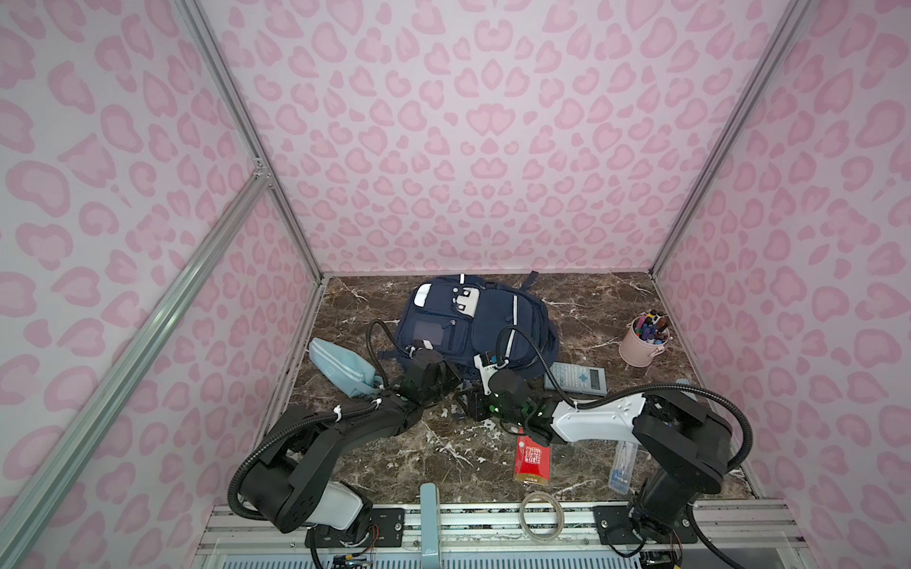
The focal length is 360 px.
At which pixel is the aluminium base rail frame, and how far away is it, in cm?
(549, 529), 75.9 cm
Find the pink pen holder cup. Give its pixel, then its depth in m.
(644, 337), 0.915 m
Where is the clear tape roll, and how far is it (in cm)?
(562, 516), 74.4 cm
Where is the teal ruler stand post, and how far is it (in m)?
(430, 494), 0.740 m
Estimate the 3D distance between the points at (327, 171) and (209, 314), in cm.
47.2
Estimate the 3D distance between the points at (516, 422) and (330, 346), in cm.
55.4
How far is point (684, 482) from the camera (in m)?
0.479
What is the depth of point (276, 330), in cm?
104.9
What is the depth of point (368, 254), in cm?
121.1
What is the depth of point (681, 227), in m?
1.091
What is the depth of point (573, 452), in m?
0.851
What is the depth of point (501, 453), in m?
0.851
